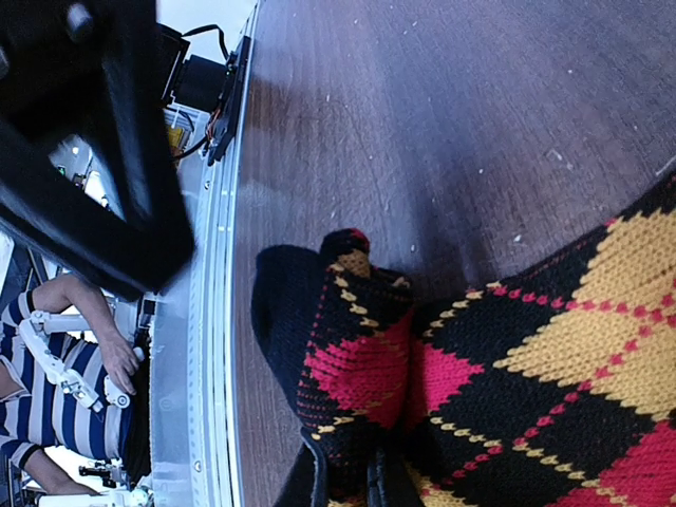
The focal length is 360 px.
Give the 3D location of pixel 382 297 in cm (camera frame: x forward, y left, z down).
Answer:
(7.7, -0.9, 1.0)

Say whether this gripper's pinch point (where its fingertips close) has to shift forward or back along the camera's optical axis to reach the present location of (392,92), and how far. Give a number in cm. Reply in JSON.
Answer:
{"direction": "forward", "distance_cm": 3.6}

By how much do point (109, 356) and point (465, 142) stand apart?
881 millimetres

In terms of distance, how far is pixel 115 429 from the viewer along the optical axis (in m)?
0.691

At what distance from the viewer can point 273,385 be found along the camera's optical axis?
16.8 centimetres

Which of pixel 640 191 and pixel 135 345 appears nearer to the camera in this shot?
pixel 640 191

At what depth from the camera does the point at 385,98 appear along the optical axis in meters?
0.131

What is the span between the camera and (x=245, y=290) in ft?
0.721

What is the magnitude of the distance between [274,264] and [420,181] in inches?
2.01

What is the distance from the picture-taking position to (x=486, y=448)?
0.206 ft

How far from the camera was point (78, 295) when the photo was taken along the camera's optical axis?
723 millimetres

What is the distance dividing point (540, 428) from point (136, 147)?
99mm

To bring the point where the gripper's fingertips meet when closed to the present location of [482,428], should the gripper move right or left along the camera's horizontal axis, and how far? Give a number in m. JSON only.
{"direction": "right", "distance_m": 0.027}

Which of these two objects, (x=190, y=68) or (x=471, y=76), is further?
(x=190, y=68)

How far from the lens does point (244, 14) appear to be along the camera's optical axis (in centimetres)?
49.9

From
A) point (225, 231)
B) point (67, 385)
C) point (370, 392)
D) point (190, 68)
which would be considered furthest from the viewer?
point (67, 385)

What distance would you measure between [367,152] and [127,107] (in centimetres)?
9.2

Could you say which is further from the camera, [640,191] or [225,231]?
[225,231]

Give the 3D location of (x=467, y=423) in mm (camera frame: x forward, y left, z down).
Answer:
(67, -26, 36)

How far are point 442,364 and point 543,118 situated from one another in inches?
2.50

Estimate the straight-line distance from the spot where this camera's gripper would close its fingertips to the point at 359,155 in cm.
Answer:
10.4

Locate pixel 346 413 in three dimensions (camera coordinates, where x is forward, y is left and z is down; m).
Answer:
(0.073, -0.001, 0.035)

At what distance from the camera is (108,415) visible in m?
0.700

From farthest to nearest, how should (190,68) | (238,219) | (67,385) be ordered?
(67,385)
(190,68)
(238,219)

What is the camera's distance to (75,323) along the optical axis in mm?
740

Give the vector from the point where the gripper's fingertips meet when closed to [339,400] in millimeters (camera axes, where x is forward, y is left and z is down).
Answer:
(-19, 2, -22)

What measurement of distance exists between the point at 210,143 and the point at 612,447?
44.6 cm
